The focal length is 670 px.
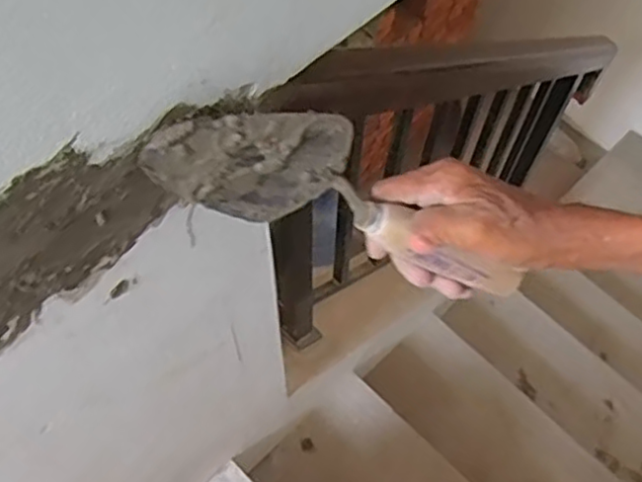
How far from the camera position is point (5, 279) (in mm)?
345

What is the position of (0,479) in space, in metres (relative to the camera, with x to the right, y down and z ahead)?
(-0.235, 0.175, 0.495)

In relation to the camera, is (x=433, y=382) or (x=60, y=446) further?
(x=433, y=382)

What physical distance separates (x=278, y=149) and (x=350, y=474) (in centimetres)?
87.8

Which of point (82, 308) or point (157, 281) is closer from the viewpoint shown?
point (82, 308)

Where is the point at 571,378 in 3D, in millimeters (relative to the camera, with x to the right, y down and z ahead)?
(581, 319, 1562)

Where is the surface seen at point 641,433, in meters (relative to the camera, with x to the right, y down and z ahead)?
(0.707, 0.424, 1.487)

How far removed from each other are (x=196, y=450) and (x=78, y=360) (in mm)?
416

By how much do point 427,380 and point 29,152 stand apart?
117.1 centimetres

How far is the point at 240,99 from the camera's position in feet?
1.30

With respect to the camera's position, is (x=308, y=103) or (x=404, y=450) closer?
(x=308, y=103)

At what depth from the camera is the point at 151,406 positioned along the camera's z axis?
0.63m

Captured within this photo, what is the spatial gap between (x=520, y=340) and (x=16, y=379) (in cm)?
136.4

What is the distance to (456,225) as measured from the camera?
1.337ft

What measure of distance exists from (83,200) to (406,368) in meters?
1.10

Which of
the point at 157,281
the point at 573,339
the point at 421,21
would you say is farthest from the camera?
the point at 421,21

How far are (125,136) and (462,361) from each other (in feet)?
3.85

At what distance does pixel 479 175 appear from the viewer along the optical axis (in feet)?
1.39

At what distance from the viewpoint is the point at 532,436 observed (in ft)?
4.39

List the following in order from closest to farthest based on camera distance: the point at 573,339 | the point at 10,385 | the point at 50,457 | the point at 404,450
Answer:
the point at 10,385 < the point at 50,457 < the point at 404,450 < the point at 573,339

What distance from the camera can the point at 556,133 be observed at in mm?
2697

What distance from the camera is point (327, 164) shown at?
41.8 centimetres

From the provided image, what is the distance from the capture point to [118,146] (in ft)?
1.12
